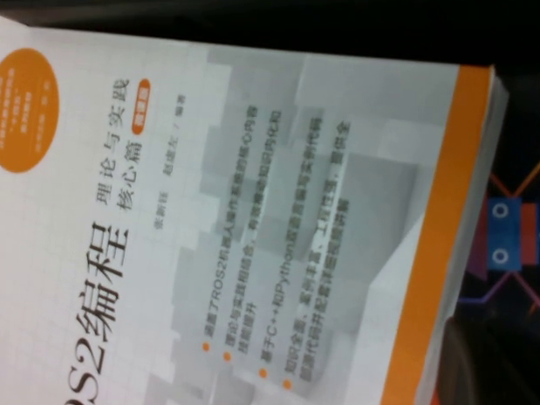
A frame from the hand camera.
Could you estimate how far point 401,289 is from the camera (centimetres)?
roughly 11.8 cm
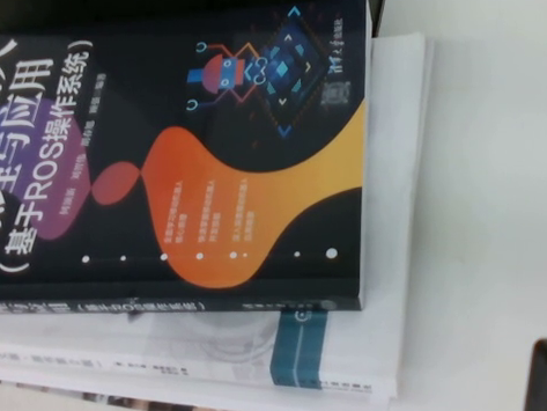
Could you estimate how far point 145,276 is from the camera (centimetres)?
roughly 31.5 cm
